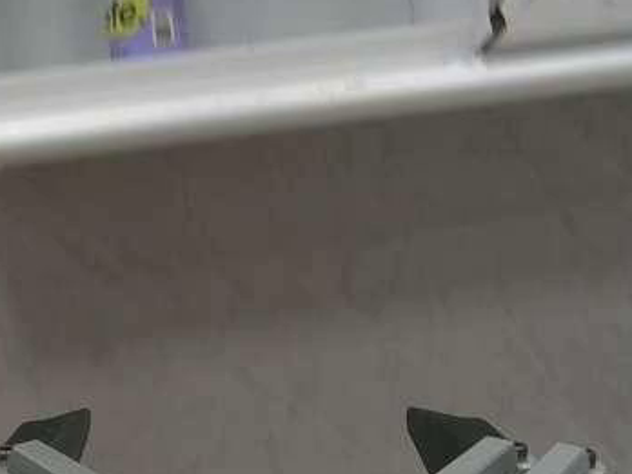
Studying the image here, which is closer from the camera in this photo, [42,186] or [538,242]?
[42,186]

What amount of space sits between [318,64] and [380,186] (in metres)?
0.127

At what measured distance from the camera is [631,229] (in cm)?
49.3

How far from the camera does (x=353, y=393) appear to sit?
461 mm

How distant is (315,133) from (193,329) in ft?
0.465

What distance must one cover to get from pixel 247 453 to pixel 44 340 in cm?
14.6

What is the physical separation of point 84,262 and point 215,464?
152 mm

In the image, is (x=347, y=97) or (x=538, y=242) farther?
(x=538, y=242)

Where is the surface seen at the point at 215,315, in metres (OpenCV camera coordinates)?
(-0.062, 0.048, 0.437)

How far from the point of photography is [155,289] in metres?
0.428

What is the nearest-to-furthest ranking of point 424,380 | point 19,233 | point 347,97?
1. point 347,97
2. point 19,233
3. point 424,380

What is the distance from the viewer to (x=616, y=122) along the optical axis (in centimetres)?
48.4

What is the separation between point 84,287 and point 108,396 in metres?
0.070

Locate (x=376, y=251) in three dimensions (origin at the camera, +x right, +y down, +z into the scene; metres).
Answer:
(0.037, 0.009, 0.456)

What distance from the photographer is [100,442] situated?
430 millimetres

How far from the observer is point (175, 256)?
1.407ft

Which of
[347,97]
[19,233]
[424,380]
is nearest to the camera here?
[347,97]

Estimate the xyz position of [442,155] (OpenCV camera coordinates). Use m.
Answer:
(0.076, -0.050, 0.460)

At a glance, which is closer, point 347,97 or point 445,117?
point 347,97

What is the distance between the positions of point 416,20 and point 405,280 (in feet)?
0.521

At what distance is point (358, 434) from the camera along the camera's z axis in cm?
46.5

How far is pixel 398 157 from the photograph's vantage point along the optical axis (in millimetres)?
454

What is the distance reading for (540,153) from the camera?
47.4 cm
